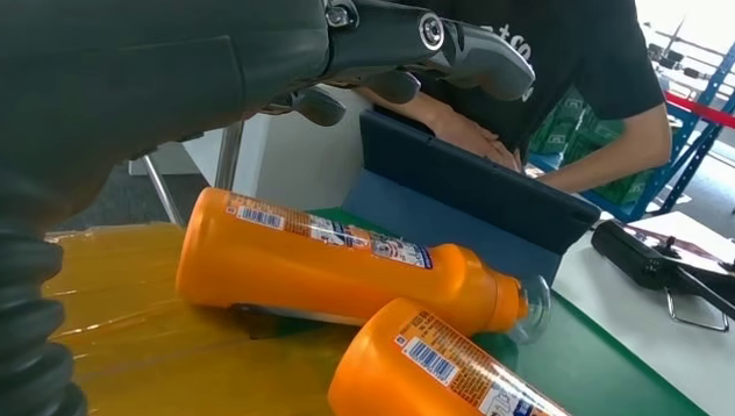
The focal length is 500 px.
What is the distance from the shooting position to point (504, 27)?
81.2 cm

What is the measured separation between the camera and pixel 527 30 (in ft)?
2.662

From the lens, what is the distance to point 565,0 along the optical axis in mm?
788

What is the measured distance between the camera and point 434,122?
90.6 cm
